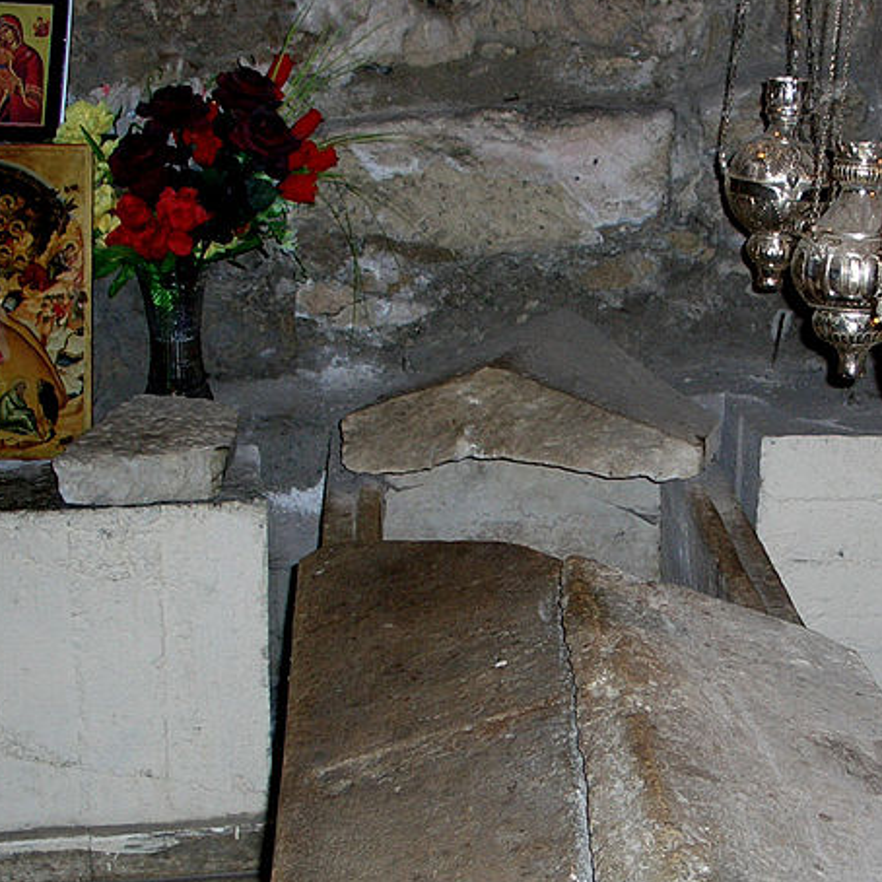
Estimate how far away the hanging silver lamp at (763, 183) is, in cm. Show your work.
Edge pixels: (763, 86), (779, 289)
Actual size: about 37.2 cm
Apparent size = sqrt((779 - 763)^2 + (289 - 86)^2) = 204 px
Focal length: about 1500 px
Distance from the camera = focal length * actual size / apparent size = 1500 * 37.2 / 204 = 273.5 cm
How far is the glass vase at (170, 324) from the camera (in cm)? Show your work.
Edge pixels: (180, 265), (190, 399)
Actual size: about 31.7 cm
Apparent size = sqrt((190 - 180)^2 + (399 - 265)^2) = 134 px
Distance from the camera = focal length * actual size / apparent size = 1500 * 31.7 / 134 = 354.9 cm
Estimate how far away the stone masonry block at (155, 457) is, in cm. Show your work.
Edge pixels: (51, 463), (230, 462)
Actual size: about 36.7 cm
Apparent size = sqrt((230 - 51)^2 + (463 - 462)^2) = 179 px
Distance from the camera = focal length * actual size / apparent size = 1500 * 36.7 / 179 = 307.5 cm
